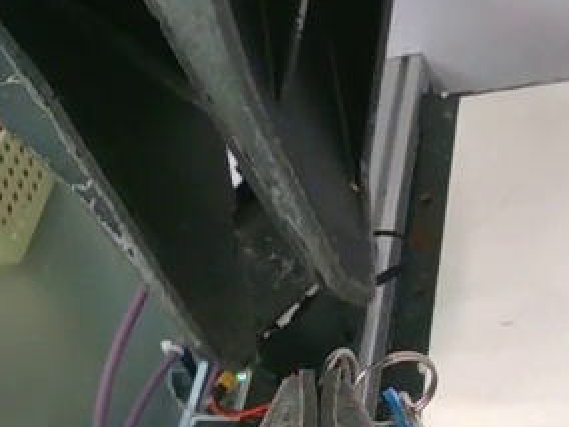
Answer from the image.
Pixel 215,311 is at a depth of 16.3 cm.
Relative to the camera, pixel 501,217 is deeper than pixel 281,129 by 45.6 cm.
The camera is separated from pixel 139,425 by 58.6 cm.
